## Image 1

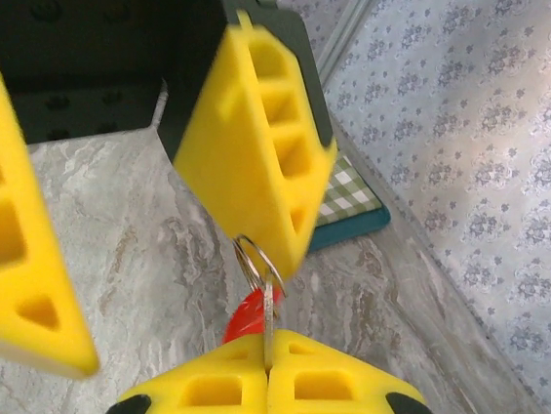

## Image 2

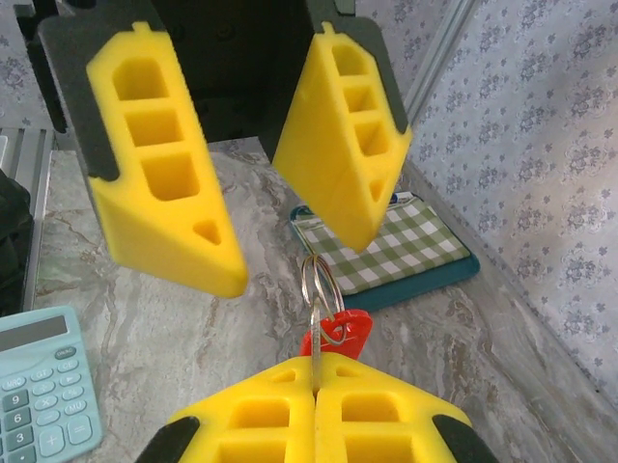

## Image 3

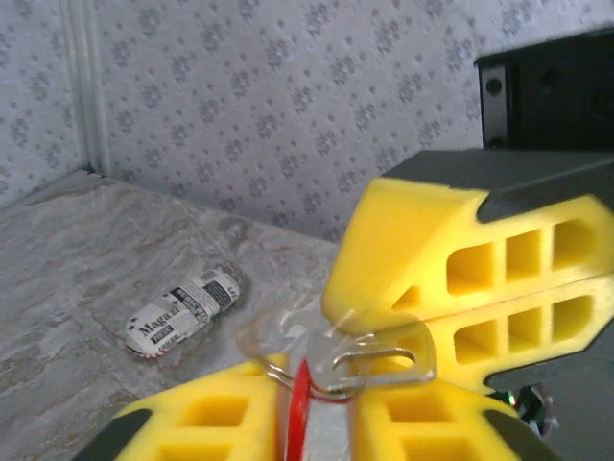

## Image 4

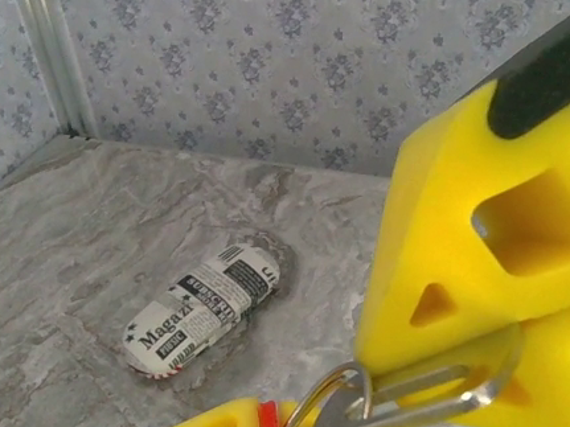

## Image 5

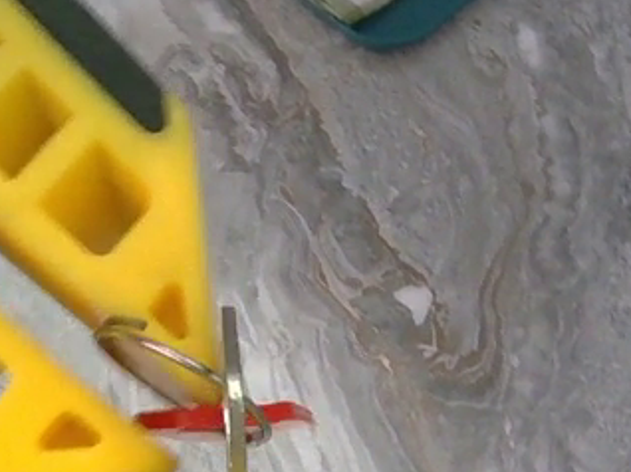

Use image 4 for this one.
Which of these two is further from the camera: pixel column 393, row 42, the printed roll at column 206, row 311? pixel column 393, row 42
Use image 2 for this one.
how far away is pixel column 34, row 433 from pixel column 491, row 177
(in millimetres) 772
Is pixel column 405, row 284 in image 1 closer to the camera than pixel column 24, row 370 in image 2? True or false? false
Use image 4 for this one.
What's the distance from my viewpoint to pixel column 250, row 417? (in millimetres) 81
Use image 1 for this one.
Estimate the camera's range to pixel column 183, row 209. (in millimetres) 538
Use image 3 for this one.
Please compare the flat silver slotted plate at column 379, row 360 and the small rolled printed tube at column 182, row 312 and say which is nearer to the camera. flat silver slotted plate
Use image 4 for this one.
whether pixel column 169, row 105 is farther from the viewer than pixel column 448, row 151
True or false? true
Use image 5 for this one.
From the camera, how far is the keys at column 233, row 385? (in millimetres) 79
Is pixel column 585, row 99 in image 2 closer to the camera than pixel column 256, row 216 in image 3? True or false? true
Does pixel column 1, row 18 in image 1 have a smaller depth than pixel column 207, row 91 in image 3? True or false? true
